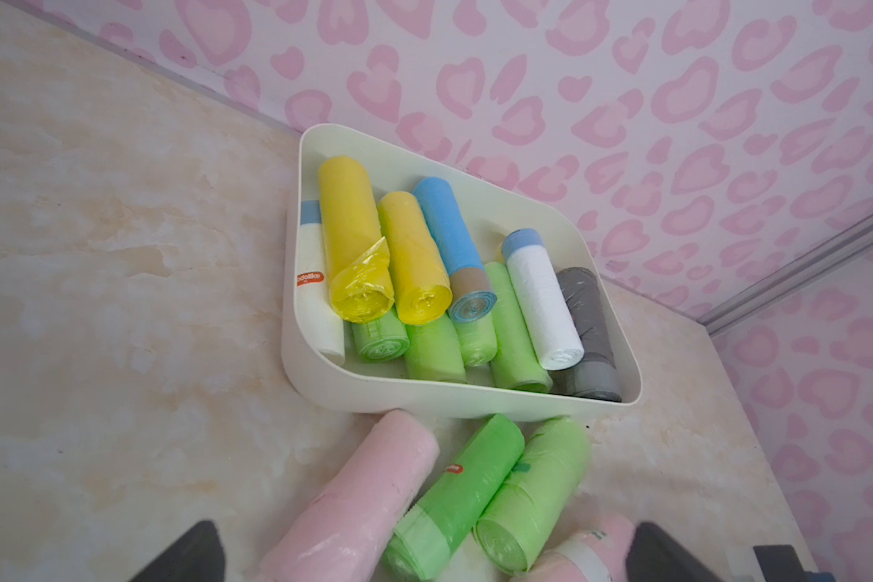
With y growing downward, would a filter keeping objects whose y is smaller than the y of the pale pink roll at x=315, y=571 keep the yellow roll at x=357, y=245? Return JSON.
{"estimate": "yes"}
Taking image rows numbered from the bottom, is the row of the yellow roll at x=357, y=245 minus the row of the pale pink roll at x=315, y=571 positive or negative? Return JSON.
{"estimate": "positive"}
